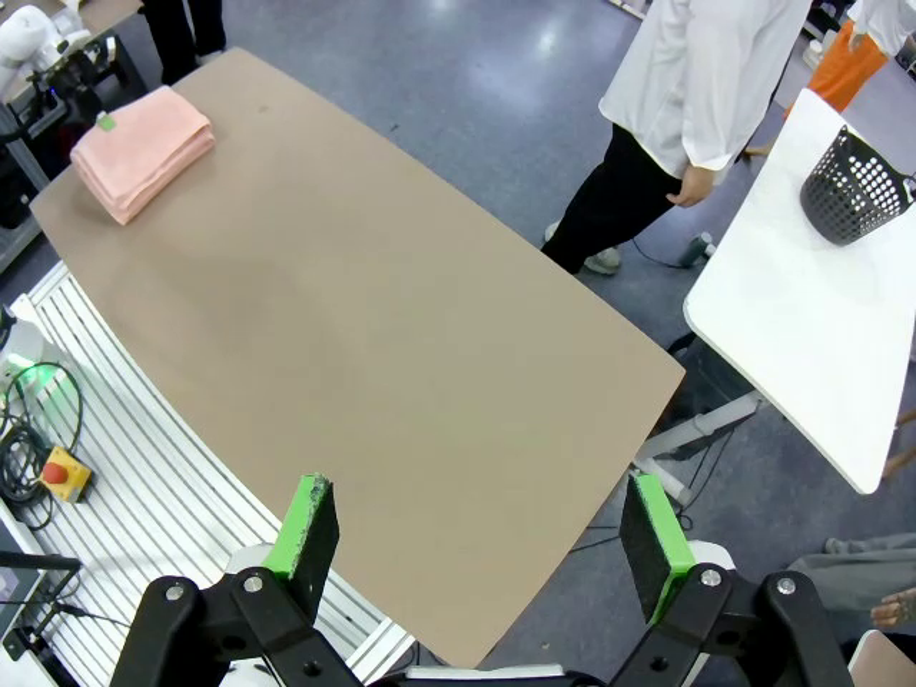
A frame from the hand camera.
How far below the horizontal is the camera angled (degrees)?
Roughly 67 degrees.
